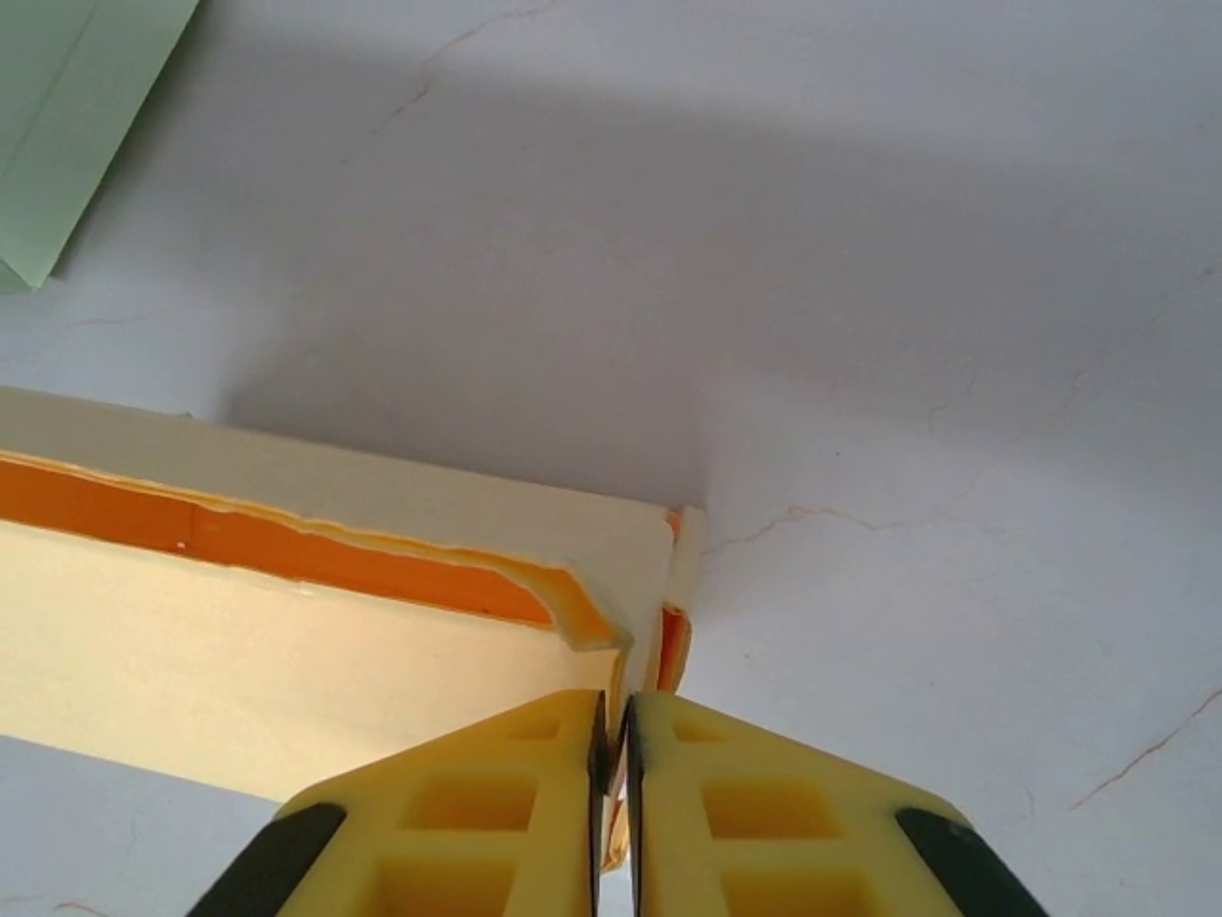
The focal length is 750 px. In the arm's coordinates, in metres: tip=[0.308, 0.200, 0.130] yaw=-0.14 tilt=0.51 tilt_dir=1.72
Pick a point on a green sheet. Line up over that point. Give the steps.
Green sheet: pixel (83, 62)
Where the gripper would land: (681, 588)
Gap right in the image ≈ -0.194 m
Gap up in the image ≈ 0.165 m
Image right, in the arm's axes = (cos(yaw), sin(yaw)) = (cos(-0.14), sin(-0.14)) = (0.990, -0.140)
Image up, in the arm's axes = (-sin(yaw), cos(yaw)) = (0.140, 0.990)
Move = gap right · image right + gap up · image up = -0.194 · (0.990, -0.140) + 0.165 · (0.140, 0.990) = (-0.169, 0.191) m
Target = tip + move = (0.308, 0.200) + (-0.169, 0.191) = (0.139, 0.391) m
Distance to move = √((-0.169)² + 0.191²) = 0.255 m
Already lined up (within 0.02 m)? 0.255 ≥ 0.02, so no
